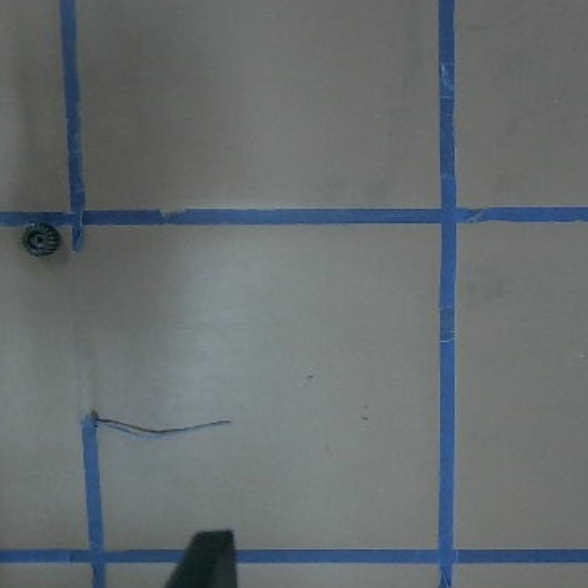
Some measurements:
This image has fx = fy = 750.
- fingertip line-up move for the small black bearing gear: 25.5cm left, then 4.8cm up
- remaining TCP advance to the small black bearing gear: 33.9cm
